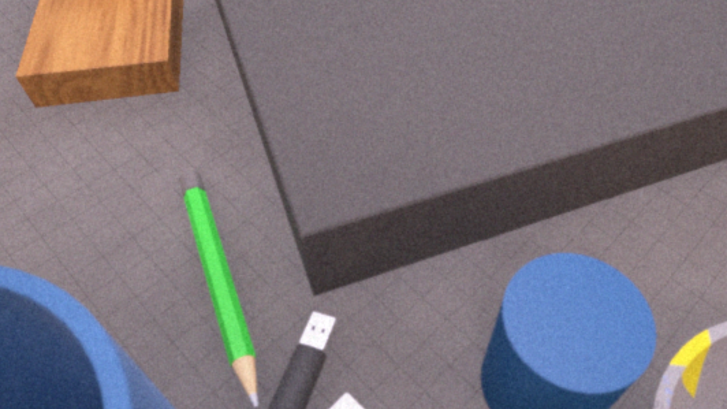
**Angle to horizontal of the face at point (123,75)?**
90°.

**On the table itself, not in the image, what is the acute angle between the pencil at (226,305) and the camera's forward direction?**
19°.

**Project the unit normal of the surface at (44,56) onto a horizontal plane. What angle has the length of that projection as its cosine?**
90°.

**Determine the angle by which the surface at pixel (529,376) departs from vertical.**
1°.

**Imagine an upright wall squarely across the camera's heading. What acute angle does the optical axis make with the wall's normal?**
53°.

